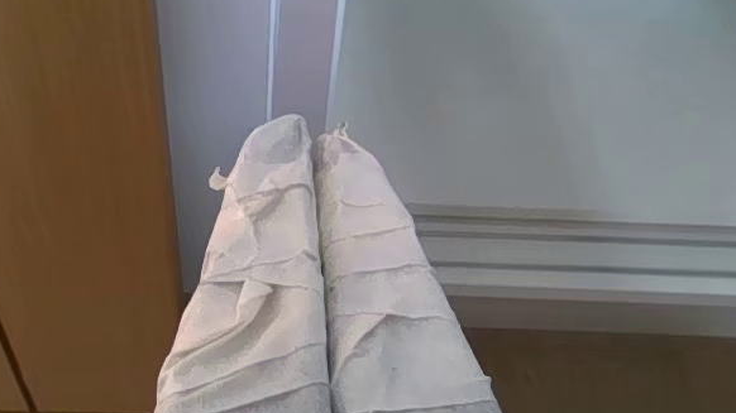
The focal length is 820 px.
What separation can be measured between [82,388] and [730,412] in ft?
2.139

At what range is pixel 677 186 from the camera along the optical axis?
1023mm

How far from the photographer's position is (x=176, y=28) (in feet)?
1.893

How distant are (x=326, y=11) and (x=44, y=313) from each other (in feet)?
1.104

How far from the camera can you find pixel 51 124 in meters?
0.499

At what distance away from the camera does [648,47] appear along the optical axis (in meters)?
1.184

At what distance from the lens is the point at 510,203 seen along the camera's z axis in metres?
0.977

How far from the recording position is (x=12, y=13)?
1.419ft

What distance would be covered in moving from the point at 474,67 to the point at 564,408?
0.457 meters

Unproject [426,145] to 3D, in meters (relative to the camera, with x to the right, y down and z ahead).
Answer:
(0.066, -0.073, 1.025)

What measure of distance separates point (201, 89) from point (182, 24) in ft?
0.221

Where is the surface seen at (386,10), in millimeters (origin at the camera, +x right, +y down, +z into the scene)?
(22, -278, 1188)

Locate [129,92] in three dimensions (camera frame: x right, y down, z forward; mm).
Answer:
(-145, -69, 487)

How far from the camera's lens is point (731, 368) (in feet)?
3.133

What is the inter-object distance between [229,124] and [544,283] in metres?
0.413

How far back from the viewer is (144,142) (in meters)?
0.521

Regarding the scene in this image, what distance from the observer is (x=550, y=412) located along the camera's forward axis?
0.885m
